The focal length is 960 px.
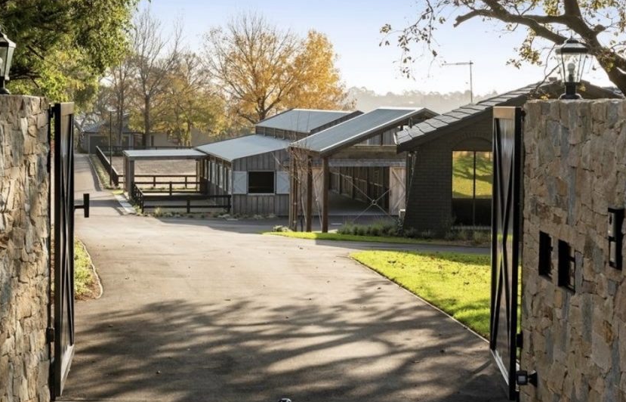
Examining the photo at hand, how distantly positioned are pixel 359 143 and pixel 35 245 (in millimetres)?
27634

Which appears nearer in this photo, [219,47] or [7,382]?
[7,382]

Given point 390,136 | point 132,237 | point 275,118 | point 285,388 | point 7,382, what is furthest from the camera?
point 275,118

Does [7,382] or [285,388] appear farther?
[285,388]

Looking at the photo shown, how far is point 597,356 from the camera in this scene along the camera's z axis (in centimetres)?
671

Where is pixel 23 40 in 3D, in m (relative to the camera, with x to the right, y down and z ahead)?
(-4.68, -2.60, 15.43)

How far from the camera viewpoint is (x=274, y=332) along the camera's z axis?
12034 mm

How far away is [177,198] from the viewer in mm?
45795

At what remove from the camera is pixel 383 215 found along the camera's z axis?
39.1 metres

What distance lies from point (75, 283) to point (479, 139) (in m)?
16.4

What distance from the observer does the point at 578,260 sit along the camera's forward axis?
7.30 m

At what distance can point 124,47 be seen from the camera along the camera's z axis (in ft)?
58.8

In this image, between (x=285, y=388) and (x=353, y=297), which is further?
(x=353, y=297)

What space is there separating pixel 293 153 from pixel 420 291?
2149cm

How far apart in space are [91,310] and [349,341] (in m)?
3.72

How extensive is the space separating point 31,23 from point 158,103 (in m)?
61.6

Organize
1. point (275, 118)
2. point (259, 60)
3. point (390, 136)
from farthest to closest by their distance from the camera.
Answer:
point (259, 60), point (275, 118), point (390, 136)

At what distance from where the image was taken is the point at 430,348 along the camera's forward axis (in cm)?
1130

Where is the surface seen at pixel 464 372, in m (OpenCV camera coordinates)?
(1.60, 1.81, 10.26)

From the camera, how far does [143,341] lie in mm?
11333

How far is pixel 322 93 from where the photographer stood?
7526cm

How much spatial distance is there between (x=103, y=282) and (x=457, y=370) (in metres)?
7.07

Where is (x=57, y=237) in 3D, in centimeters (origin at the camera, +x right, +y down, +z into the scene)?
(-237, 34, 889)
